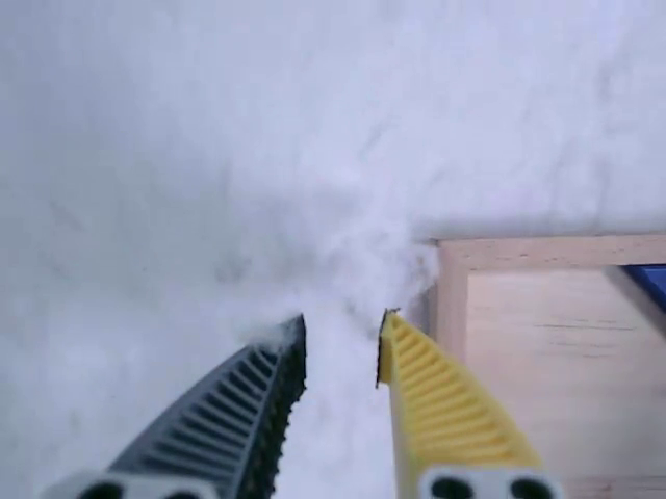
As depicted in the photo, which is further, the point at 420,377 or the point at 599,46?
the point at 599,46

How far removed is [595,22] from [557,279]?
0.080 m

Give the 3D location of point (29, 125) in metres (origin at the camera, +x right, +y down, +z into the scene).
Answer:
(-0.091, -0.038, 0.142)

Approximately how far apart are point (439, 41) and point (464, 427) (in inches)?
4.38

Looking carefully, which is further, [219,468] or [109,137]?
[109,137]

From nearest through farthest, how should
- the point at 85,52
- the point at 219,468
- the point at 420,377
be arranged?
1. the point at 219,468
2. the point at 420,377
3. the point at 85,52

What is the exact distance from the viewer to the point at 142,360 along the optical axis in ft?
0.493

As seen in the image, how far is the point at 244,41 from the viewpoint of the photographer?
141 mm

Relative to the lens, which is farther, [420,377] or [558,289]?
[558,289]

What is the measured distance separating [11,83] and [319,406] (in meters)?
0.138

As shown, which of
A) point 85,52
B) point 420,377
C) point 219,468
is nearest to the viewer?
point 219,468

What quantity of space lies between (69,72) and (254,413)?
0.380 feet

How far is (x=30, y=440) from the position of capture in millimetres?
152

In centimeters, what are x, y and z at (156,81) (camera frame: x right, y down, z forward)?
(-5.3, -5.1, 14.2)

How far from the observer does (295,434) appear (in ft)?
0.510

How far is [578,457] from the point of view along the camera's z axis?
16.0cm

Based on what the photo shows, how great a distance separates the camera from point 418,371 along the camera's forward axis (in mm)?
107

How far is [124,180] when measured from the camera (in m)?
0.144

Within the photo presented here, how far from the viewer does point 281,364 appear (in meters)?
0.110

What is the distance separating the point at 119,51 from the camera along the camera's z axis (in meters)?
0.140

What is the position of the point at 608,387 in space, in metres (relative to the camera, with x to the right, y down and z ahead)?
(0.092, 0.046, 0.158)

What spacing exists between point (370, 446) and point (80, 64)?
0.493 feet

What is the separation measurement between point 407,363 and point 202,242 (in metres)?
0.075
